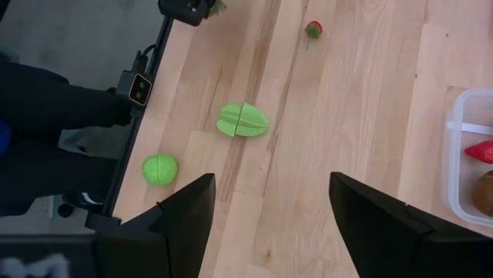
Determine whether a 10 cm forward translation of the gripper moves the fingertips beyond the point level with the brown oval fruit seen at column 483, row 188. Answer: No.
In the photo, does the brown oval fruit seen at column 483, row 188 sit to the right or to the left of the fingertips? Answer: right
Should the gripper translate right or left in the image frame to decrease separation from the strawberry seen at column 480, row 150? Answer: right
What's the vertical direction in the image for the gripper to approach the brown oval fruit seen at column 483, row 188? Answer: down
